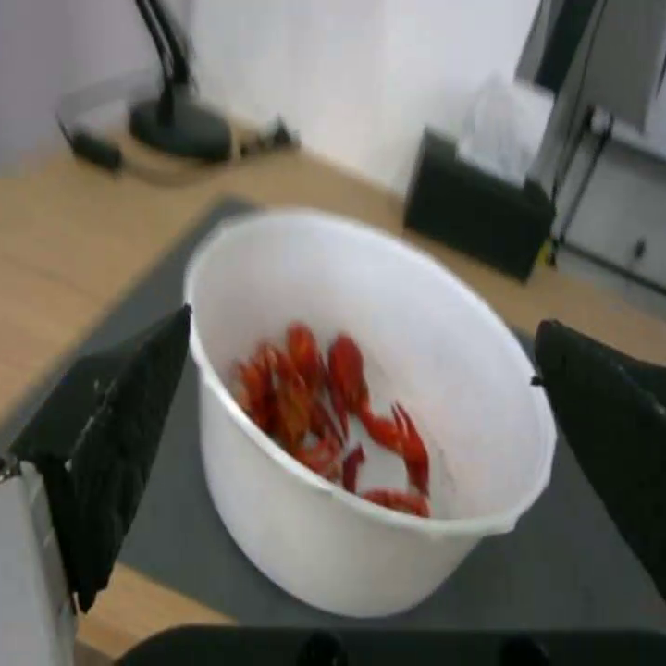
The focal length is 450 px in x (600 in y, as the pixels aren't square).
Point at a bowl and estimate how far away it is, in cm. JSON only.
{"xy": [318, 527], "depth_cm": 21.1}
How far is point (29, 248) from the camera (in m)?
0.379
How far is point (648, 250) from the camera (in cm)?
272.7
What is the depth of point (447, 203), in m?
0.650
